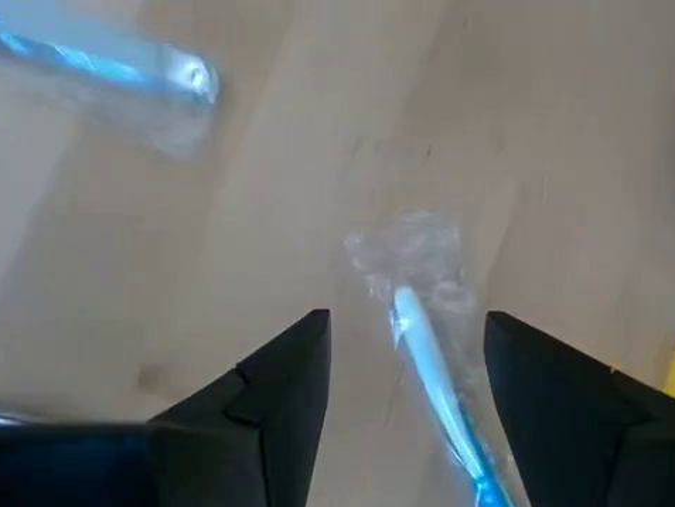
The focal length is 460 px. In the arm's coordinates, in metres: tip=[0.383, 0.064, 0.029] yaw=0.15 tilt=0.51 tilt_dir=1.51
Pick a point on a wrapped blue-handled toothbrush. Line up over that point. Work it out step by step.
Wrapped blue-handled toothbrush: pixel (432, 374)
Going straight down, the gripper lands at: (388, 327)
Gap right in the picture ≈ 0.015 m
Gap up in the picture ≈ -0.015 m
Picture right, in the arm's axes = (cos(yaw), sin(yaw)) = (cos(0.15), sin(0.15)) = (0.989, 0.149)
Picture up, in the arm's axes = (-sin(yaw), cos(yaw)) = (-0.149, 0.989)
Move = gap right · picture right + gap up · picture up = 0.015 · (0.989, 0.149) + (-0.015) · (-0.149, 0.989) = (0.017, -0.013) m
Goal = tip + move = (0.383, 0.064) + (0.017, -0.013) = (0.400, 0.051) m
Distance to move = √(0.017² + (-0.013)²) = 0.021 m
Lined up to begin with (within 0.02 m)? 0.021 ≥ 0.02, so no
